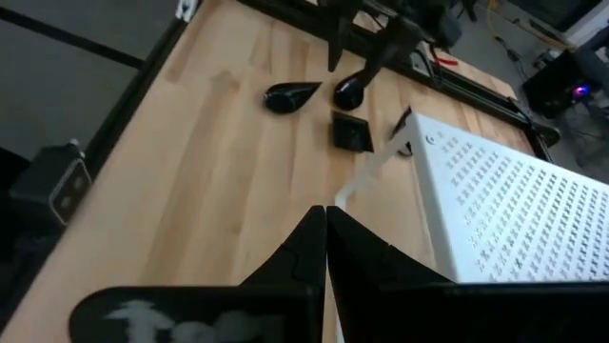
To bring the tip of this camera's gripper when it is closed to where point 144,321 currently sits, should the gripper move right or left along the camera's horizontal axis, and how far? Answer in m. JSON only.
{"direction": "left", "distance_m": 0.028}

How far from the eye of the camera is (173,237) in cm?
28.1

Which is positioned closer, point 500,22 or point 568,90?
point 568,90

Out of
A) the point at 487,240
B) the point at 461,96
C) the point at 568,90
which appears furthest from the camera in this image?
the point at 568,90

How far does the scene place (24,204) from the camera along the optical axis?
0.685 feet

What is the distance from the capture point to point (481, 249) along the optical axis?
0.205 m

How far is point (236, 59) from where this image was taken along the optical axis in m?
0.445

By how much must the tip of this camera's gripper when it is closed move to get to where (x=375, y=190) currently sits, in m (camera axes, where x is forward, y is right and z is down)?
(0.306, 0.086, 0.009)

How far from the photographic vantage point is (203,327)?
1.34 inches

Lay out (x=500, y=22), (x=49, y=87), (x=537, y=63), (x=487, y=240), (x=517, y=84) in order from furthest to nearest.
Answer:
(x=500, y=22)
(x=537, y=63)
(x=517, y=84)
(x=49, y=87)
(x=487, y=240)

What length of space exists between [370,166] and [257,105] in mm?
176

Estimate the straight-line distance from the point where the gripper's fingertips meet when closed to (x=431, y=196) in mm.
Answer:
137

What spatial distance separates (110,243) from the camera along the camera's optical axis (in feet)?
0.845

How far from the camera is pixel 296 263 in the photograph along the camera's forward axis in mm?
66

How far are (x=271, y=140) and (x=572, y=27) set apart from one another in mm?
5428

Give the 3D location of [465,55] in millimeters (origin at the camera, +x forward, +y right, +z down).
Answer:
(3066, 1618, -1129)

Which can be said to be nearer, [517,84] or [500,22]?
[517,84]

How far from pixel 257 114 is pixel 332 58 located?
123mm

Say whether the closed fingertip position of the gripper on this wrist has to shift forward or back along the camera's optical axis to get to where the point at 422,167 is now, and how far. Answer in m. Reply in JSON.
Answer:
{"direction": "forward", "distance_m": 0.127}

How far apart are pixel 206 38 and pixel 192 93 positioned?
11.6 centimetres

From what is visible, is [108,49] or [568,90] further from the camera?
[568,90]

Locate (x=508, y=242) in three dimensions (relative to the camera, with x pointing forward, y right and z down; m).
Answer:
(0.221, 0.148, 0.052)

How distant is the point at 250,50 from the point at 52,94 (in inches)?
44.06

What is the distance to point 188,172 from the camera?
0.321m

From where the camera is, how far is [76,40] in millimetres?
1341

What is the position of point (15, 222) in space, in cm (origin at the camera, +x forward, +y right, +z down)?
(23.2, -21.7, 4.0)

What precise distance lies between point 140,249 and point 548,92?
3735mm
